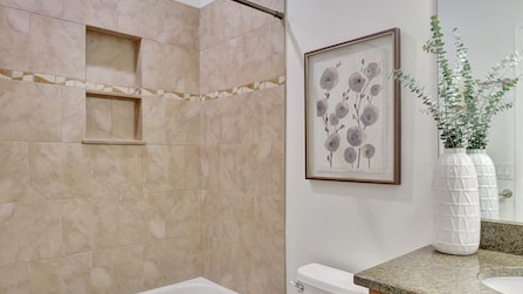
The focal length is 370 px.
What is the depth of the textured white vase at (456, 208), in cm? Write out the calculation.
Edge pixels: (458, 147), (458, 255)
Actual size ≈ 36.8 cm
Apparent size = 255 − 147 = 108 px
Distance from the camera = focal length × actual size ÷ apparent size = 370 × 36.8 ÷ 108 = 126.1 cm
